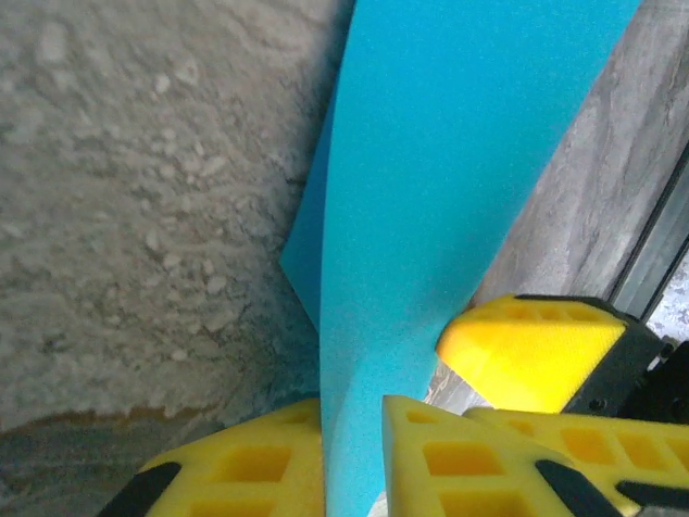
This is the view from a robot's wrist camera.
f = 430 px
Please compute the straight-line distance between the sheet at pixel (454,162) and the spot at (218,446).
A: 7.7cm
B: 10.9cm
A: 7.7cm
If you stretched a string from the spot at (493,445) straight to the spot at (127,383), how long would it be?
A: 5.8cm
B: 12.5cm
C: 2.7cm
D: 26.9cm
A: 5.8cm
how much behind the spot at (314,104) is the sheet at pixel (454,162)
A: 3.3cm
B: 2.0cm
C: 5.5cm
A: 3.3cm
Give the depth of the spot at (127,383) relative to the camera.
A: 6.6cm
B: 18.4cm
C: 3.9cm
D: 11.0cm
A: 6.6cm
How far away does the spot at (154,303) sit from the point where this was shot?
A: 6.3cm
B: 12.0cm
A: 6.3cm
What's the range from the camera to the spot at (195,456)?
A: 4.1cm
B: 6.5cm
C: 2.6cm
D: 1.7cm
B: 6.5cm
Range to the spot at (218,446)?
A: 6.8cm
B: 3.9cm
A: 6.8cm
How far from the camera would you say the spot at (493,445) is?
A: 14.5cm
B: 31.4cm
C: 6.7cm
C: 6.7cm
